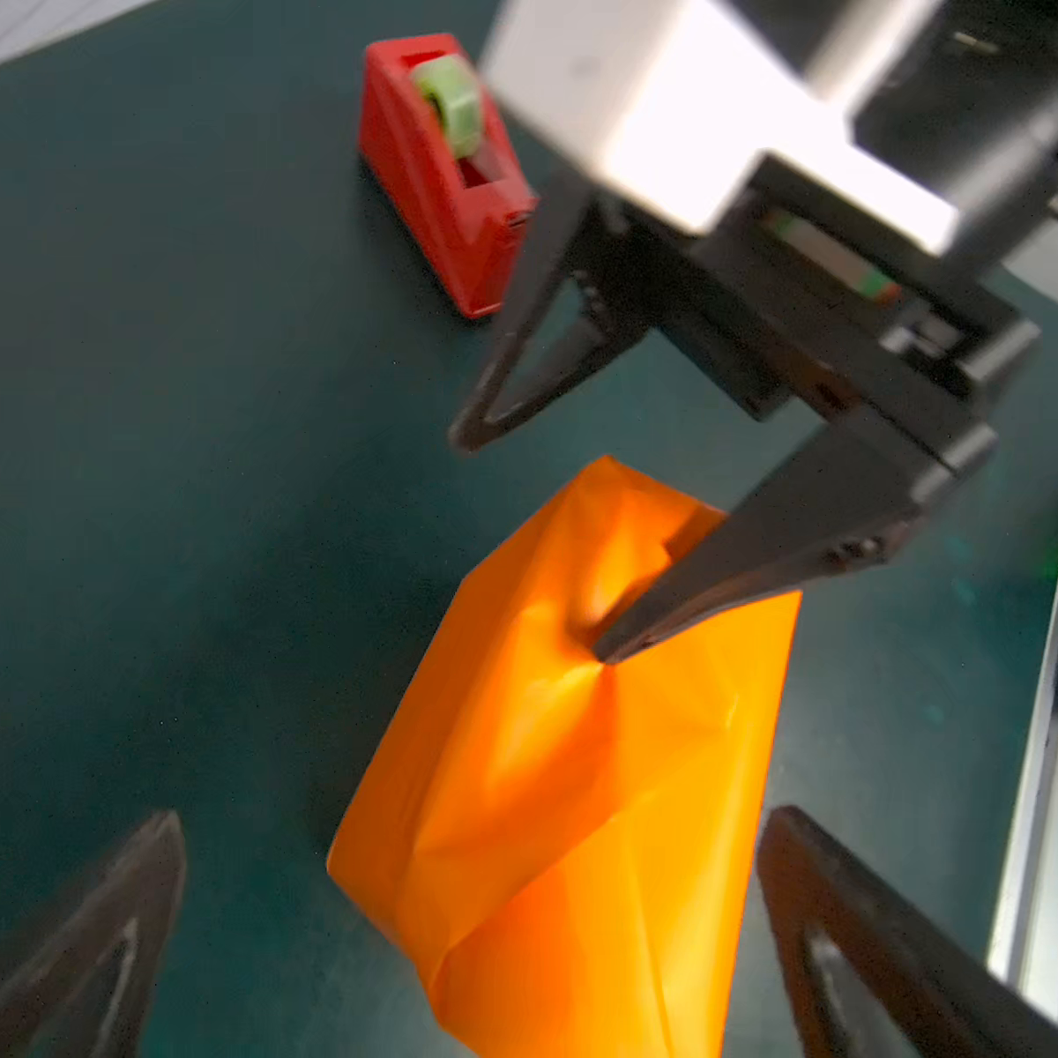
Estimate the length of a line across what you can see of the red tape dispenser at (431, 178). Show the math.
Physical size ≈ 7.9 cm
Opposite edges: (391, 201), (508, 138)
Size in the image = √((508 − 391)² + (201 − 138)²) = 133 px
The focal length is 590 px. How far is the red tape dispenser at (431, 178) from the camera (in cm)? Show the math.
Distance = focal length × physical size ÷ size in the image = 590 × 7.9 ÷ 133 = 35.0 cm
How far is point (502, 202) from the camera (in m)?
0.330
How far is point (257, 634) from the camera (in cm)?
26.7
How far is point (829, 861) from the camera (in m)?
0.080
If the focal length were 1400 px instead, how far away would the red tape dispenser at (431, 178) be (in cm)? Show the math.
Distance = focal length × physical size ÷ size in the image = 1400 × 7.9 ÷ 133 = 83.2 cm
